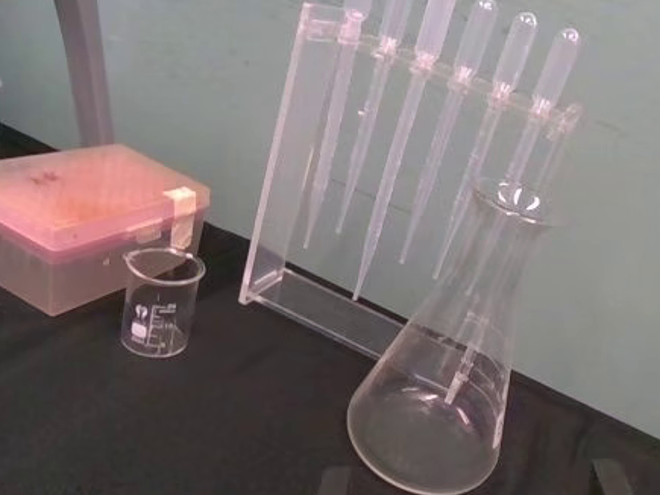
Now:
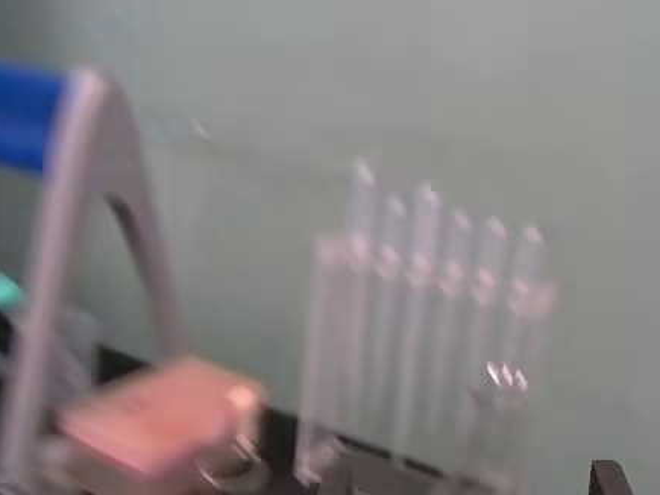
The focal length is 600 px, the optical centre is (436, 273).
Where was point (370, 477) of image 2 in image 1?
[323, 307]
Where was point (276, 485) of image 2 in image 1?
[213, 300]
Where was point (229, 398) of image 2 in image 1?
[164, 193]
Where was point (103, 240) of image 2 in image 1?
[20, 20]
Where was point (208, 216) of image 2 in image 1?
[153, 9]
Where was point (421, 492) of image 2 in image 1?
[378, 330]
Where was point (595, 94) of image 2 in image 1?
out of view
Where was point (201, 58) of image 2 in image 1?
out of view
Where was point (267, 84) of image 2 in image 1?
out of view
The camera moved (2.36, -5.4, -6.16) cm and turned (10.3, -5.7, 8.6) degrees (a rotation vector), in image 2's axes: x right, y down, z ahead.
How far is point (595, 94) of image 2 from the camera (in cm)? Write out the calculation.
Same point in image 1: out of view, so can't triangulate
Estimated depth ≈ 62.0 cm
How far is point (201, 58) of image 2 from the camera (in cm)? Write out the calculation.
Same point in image 1: out of view, so can't triangulate
Estimated depth ≈ 79.6 cm
